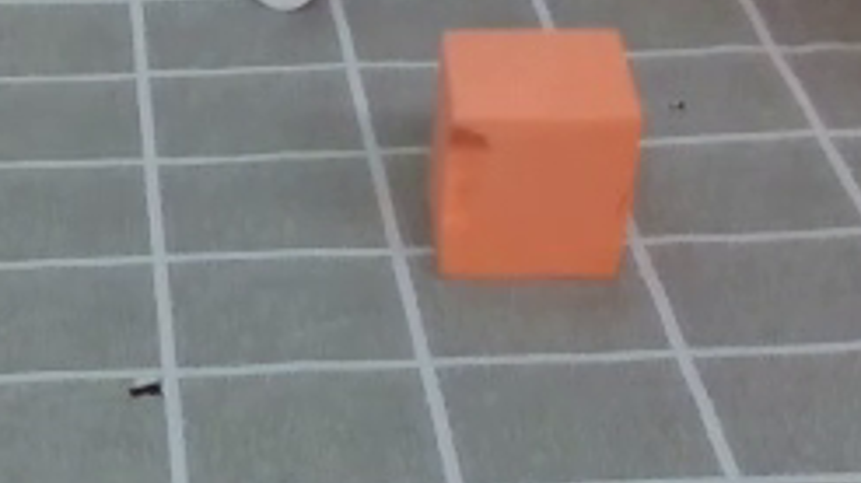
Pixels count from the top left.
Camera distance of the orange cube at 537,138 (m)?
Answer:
0.414 m, roughly.
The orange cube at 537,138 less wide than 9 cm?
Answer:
Yes.
